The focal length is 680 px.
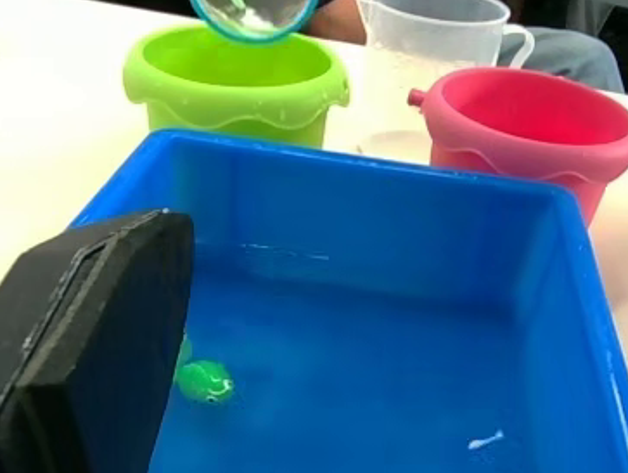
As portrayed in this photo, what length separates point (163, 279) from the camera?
0.277 ft

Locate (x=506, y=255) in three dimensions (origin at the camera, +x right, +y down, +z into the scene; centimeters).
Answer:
(9.2, 0.9, 32.1)

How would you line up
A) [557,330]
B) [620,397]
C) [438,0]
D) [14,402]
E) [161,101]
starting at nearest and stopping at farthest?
1. [14,402]
2. [620,397]
3. [557,330]
4. [161,101]
5. [438,0]

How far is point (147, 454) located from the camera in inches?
3.12

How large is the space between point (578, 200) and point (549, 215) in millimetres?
34

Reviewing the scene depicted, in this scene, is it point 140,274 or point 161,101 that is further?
point 161,101

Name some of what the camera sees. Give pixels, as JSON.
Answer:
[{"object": "clear cup", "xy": [440, 30]}]

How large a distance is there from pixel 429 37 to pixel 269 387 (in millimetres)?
270

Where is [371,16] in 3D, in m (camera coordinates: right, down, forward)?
(0.039, -0.151, 0.472)

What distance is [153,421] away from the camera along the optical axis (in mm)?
81

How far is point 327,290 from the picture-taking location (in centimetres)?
34.6

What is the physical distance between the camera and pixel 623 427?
0.191m

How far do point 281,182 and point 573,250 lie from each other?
14.1 cm

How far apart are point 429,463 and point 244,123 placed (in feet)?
0.626

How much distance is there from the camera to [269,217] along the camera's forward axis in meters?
0.344

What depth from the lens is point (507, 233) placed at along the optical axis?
317mm

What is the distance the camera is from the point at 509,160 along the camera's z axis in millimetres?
325

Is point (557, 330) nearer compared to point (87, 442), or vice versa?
point (87, 442)
